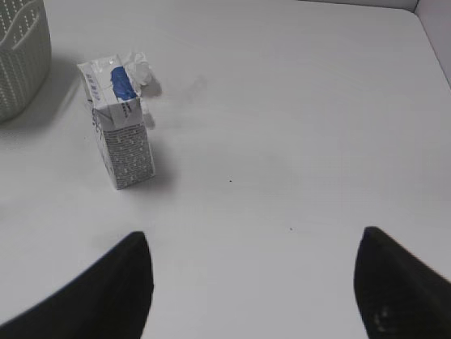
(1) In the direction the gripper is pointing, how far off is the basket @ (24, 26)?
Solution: 327 mm
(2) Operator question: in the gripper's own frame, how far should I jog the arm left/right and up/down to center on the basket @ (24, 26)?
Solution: Left 222 mm, up 48 mm
